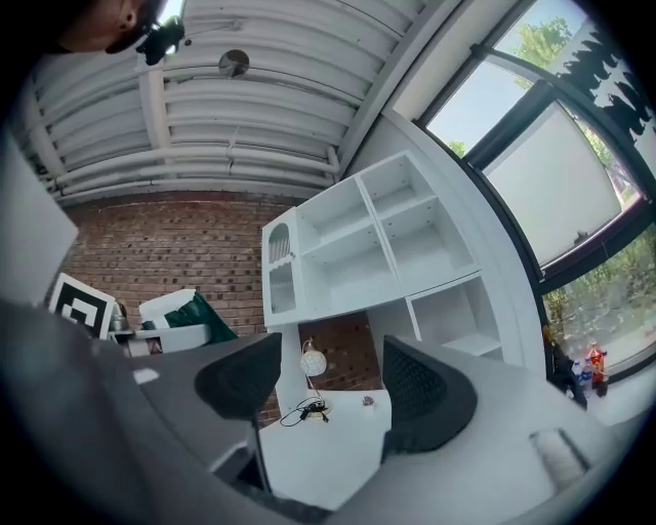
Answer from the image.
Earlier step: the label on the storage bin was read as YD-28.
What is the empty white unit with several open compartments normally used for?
Storing or displaying things
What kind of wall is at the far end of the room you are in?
The far wall is made of reddish-brown brick.
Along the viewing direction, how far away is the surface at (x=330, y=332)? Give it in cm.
108.3 cm.
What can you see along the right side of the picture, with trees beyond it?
It is a large window with dark frames.
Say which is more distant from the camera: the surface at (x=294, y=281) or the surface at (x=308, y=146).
The surface at (x=308, y=146).
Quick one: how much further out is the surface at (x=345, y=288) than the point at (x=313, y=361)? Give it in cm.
19.7 cm.
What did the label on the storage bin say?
YD-28
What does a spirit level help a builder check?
It helps check whether a surface is perfectly horizontal or vertical.
